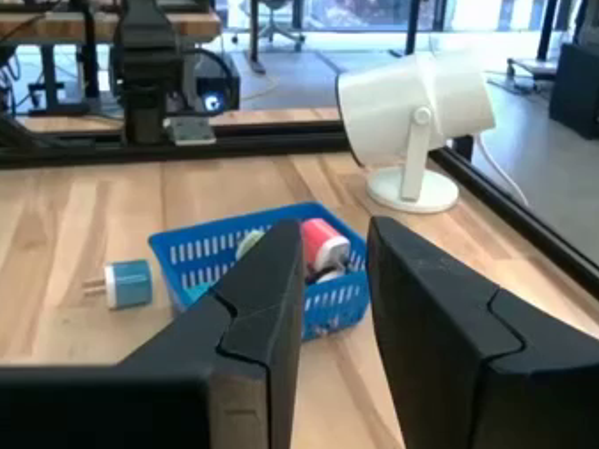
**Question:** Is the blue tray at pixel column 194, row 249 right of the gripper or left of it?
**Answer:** The blue tray at pixel column 194, row 249? left.

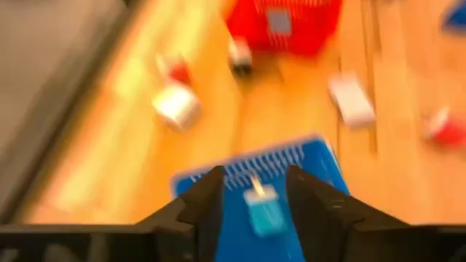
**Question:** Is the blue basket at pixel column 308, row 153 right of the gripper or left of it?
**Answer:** The blue basket at pixel column 308, row 153? right.

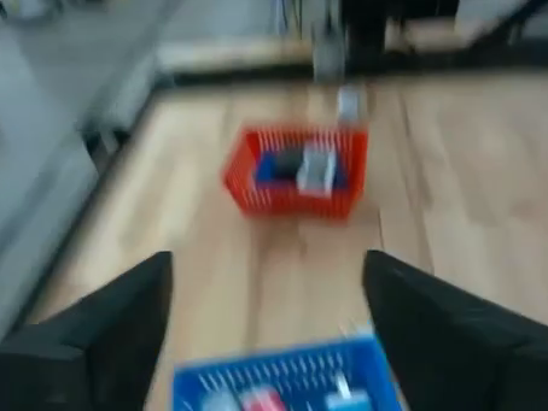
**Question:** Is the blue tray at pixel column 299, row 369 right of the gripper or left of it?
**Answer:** The blue tray at pixel column 299, row 369? right.

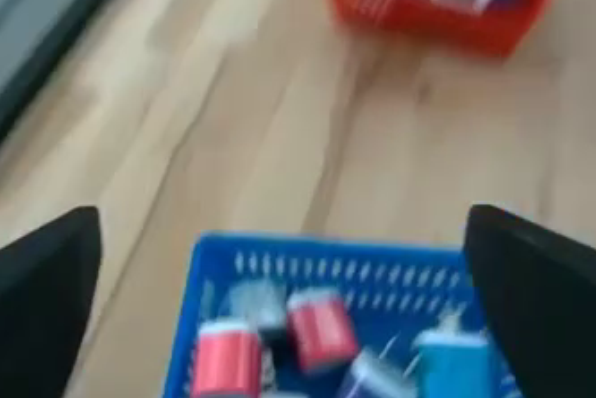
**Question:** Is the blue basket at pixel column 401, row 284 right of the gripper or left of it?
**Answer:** The blue basket at pixel column 401, row 284? right.

